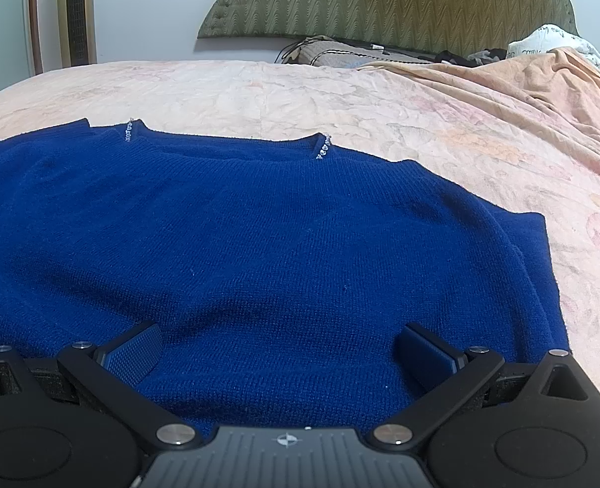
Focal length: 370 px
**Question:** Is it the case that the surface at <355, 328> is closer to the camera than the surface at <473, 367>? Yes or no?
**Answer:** No.

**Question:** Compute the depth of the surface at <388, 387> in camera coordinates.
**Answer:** Depth: 12.9 cm.

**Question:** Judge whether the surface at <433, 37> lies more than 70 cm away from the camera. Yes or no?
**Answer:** Yes.

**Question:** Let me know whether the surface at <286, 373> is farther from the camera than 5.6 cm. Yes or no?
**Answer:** Yes.

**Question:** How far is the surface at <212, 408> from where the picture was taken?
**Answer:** Around 11.9 cm.

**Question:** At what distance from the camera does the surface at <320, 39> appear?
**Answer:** The surface at <320, 39> sits about 123.8 cm away.

